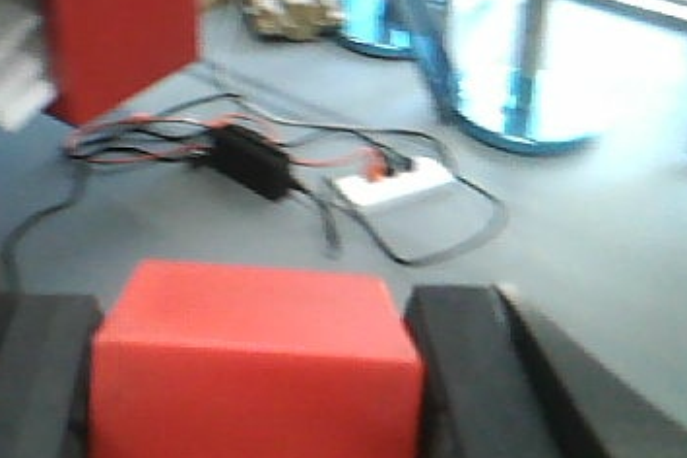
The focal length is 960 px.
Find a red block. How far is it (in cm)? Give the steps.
Pixel: (257, 391)
Endpoints: (92, 425), (416, 425)
Size in pixels = 416 - 92 = 324 px
Actual size ~ 3.2 cm
Distance = focal length * actual size / size in pixels = 960 * 3.2 / 324 = 9.5 cm
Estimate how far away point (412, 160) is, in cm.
184.5
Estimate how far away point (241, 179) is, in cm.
179.9
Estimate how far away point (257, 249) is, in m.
1.624
